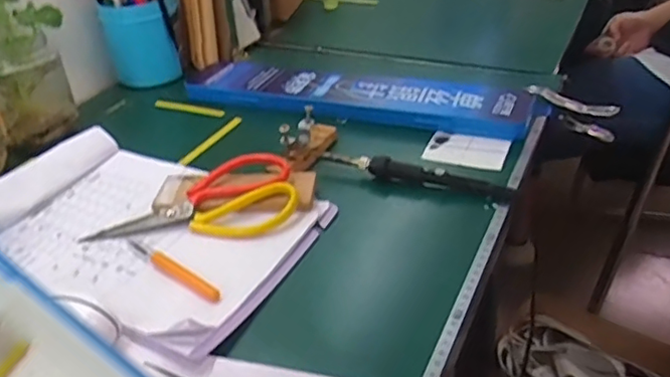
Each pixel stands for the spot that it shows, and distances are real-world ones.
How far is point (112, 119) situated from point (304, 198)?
0.410 m

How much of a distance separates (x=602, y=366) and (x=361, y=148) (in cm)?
58.0

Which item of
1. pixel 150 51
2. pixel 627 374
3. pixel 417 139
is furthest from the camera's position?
pixel 627 374

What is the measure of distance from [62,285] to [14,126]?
0.306 meters

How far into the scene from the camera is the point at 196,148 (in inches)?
32.08

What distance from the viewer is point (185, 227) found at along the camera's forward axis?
58.3cm

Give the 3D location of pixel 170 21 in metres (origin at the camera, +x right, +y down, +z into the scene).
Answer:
(-0.245, -0.249, 0.908)

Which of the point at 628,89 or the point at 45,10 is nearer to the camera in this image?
the point at 45,10

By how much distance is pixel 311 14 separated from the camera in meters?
1.248

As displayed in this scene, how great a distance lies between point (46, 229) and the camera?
1.989 feet

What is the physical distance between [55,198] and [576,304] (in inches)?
52.17

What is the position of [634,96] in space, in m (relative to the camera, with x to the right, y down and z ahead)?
(0.519, -0.161, 1.072)

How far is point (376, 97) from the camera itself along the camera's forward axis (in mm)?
768

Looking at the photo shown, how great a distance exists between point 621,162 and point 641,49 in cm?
27.7

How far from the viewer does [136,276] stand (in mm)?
532

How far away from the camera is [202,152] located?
0.814 metres

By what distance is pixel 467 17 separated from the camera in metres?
1.372

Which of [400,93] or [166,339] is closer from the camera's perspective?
[166,339]

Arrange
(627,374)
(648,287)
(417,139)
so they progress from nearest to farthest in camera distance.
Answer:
1. (417,139)
2. (627,374)
3. (648,287)

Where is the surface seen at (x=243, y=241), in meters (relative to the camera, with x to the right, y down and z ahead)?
(-0.084, 0.049, 0.571)

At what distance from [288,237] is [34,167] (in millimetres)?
289

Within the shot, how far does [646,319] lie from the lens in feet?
4.748

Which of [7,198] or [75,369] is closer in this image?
[75,369]
